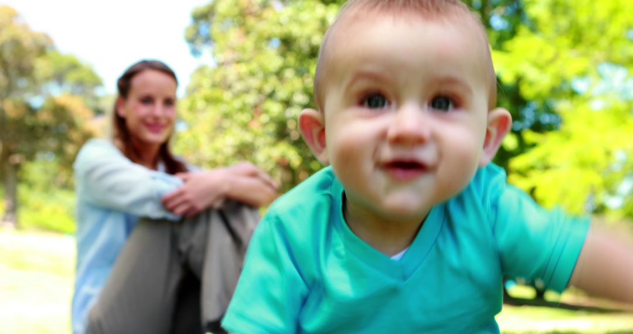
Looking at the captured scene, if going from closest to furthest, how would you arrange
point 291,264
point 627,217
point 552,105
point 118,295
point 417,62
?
1. point 417,62
2. point 291,264
3. point 118,295
4. point 627,217
5. point 552,105

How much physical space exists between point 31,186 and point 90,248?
84.9 feet

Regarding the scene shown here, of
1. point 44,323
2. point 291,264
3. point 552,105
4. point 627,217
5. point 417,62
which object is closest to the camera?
point 417,62

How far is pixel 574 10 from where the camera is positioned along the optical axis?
25.1 feet

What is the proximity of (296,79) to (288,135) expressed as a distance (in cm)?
139

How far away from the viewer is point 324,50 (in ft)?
4.23

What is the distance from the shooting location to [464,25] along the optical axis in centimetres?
118

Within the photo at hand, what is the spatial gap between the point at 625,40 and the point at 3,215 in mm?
21567

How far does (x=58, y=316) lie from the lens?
208 inches

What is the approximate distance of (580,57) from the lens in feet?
24.6

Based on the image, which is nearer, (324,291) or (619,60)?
(324,291)

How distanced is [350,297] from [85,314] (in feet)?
5.81

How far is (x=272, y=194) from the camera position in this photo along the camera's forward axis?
3037mm

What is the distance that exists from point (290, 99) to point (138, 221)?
9546 mm

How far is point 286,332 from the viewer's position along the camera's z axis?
4.25 feet

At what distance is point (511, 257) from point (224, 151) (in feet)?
39.5

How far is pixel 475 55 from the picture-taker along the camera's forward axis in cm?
118

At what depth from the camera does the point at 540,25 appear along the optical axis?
8.30 meters

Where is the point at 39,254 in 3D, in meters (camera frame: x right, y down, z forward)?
(-5.57, 1.76, 12.17)

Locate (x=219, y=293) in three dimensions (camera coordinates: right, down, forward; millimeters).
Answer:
(-406, 531, 2533)

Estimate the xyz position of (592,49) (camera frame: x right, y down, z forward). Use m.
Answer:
(3.44, -1.47, 7.55)

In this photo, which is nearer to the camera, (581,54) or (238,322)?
(238,322)

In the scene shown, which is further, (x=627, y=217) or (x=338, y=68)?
(x=627, y=217)
